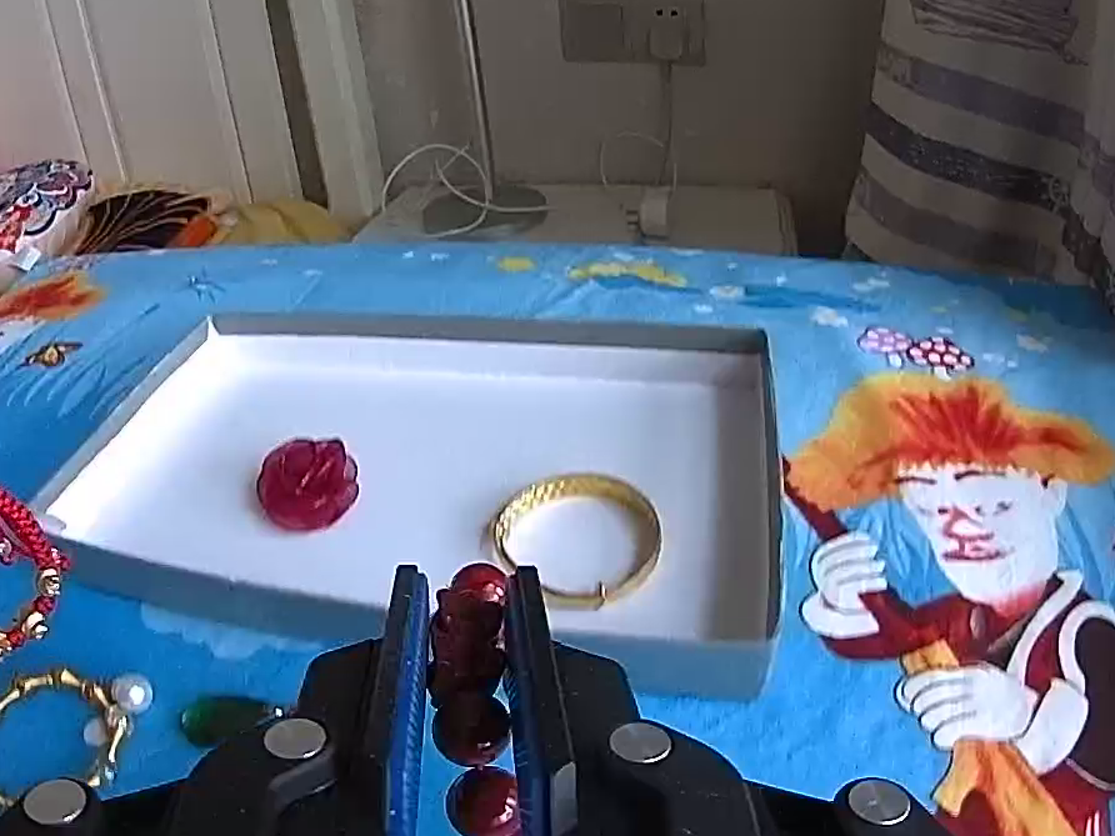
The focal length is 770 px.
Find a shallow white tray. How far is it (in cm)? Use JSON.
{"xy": [159, 455], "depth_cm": 36.5}
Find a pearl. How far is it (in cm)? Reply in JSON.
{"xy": [131, 694], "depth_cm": 24.3}
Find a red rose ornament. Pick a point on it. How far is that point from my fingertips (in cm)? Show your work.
Where the fingertips would meet: at (469, 617), depth ≈ 12.9 cm
Red rose ornament: at (309, 482), depth ≈ 30.5 cm
Forward = object depth - fingertip depth = 30.5 - 12.9 = 17.6 cm
Right of the fingertips ≈ -6.3 cm
Down from the fingertips ≈ -0.5 cm
Straight-line distance = √(forward² + right² + down²) = √(17.6² + (-6.3)² + (-0.5)²) = 18.7 cm
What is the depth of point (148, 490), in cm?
34.6
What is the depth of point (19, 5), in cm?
99.5
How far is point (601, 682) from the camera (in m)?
0.09
